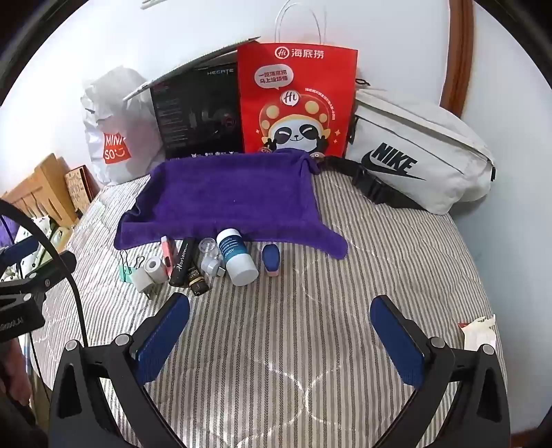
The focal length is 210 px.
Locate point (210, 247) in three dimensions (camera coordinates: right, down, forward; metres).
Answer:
(-0.102, 0.020, 0.295)

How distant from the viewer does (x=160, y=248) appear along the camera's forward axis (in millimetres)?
311

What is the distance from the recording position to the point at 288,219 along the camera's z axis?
344mm

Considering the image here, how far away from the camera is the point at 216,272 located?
0.27 metres

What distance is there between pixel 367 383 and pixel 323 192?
1.084 ft

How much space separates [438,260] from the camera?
290 millimetres

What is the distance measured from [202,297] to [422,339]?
0.26 m

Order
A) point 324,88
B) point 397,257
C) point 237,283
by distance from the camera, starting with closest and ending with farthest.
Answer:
point 237,283 < point 397,257 < point 324,88

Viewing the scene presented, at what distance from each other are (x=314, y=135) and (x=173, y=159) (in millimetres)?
325

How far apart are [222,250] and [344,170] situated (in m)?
0.32

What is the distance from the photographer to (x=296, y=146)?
0.43m

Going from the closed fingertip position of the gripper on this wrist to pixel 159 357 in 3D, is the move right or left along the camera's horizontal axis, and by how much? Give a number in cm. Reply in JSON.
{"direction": "left", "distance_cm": 5.2}

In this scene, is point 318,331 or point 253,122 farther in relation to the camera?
point 253,122

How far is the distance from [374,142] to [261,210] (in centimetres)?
26.9

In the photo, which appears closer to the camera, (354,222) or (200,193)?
(354,222)

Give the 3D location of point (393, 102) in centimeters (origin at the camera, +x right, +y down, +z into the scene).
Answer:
(21.8, -25.6, 31.1)

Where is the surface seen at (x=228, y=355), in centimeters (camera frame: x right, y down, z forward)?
(-6.0, 13.9, 20.9)

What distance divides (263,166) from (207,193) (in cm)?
13.0

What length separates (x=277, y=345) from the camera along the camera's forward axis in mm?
219

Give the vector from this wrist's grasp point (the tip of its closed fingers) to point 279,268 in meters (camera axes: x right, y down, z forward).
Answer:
(-0.003, 0.011, 0.160)

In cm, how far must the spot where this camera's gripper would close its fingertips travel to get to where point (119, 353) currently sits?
9.9

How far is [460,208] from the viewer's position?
16.32 inches

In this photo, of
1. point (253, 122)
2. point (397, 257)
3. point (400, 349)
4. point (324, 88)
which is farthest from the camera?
point (253, 122)

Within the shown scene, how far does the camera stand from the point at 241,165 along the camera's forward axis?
43.3cm

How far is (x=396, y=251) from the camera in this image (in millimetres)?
304

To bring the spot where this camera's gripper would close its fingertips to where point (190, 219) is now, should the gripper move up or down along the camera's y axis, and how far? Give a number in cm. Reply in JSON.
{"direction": "up", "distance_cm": 6.3}

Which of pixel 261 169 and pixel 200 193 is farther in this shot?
pixel 261 169
